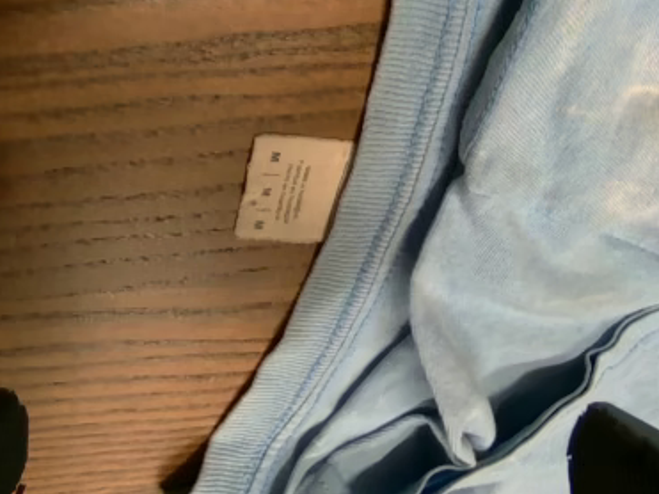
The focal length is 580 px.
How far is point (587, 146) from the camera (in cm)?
13.8
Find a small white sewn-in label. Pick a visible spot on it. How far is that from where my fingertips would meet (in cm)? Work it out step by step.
Where the fingertips would meet: at (296, 422), depth ≈ 9.5 cm
Small white sewn-in label: at (297, 164), depth ≈ 13.1 cm
Ahead = object depth - fingertip depth = 13.1 - 9.5 = 3.6 cm
Right of the fingertips ≈ 0.0 cm
Down from the fingertips ≈ -4.6 cm
Total distance = sqrt(ahead^2 + right^2 + down^2) = sqrt(3.6^2 + 0.0^2 + (-4.6)^2) = 5.8 cm
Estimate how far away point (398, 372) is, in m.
0.165
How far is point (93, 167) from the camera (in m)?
0.118
